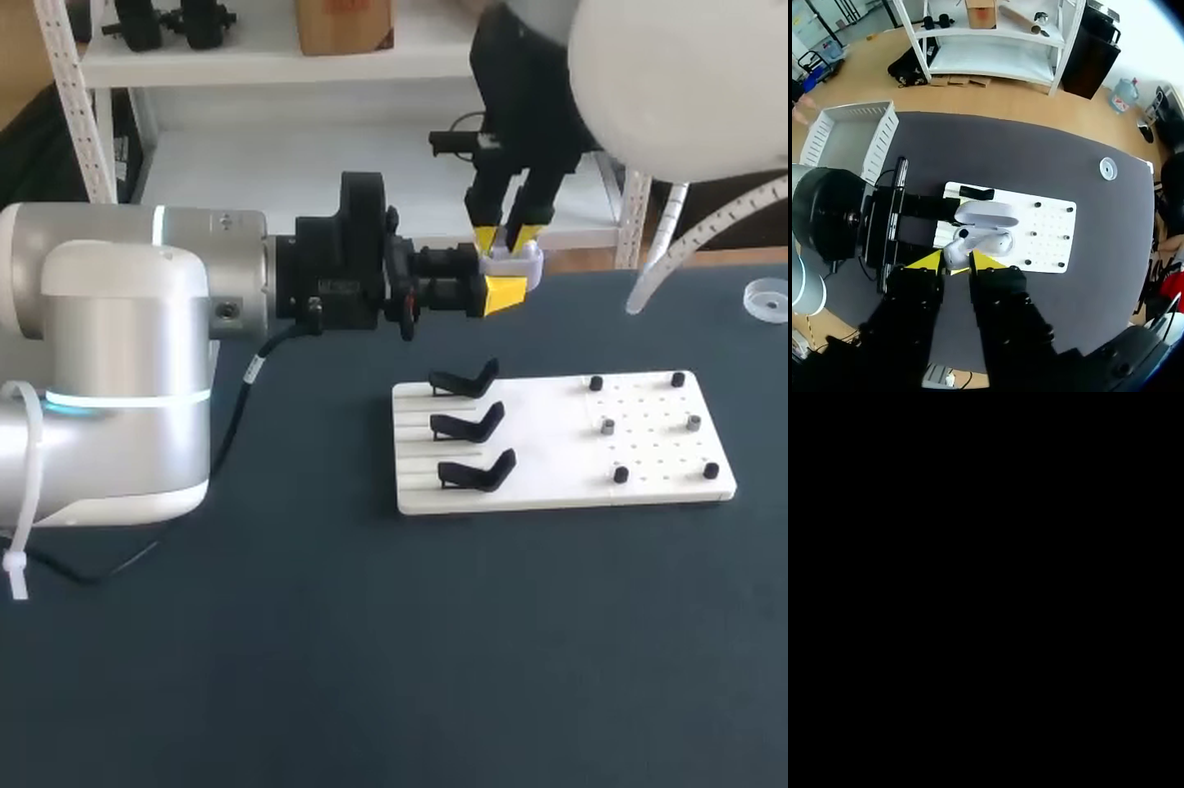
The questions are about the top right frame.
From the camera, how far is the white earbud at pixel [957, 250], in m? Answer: 0.106m
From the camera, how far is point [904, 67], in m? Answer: 1.164m
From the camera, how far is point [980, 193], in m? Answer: 0.339m
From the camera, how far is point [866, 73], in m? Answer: 1.379m
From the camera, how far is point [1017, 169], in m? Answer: 0.379m
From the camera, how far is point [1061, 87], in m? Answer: 1.347m
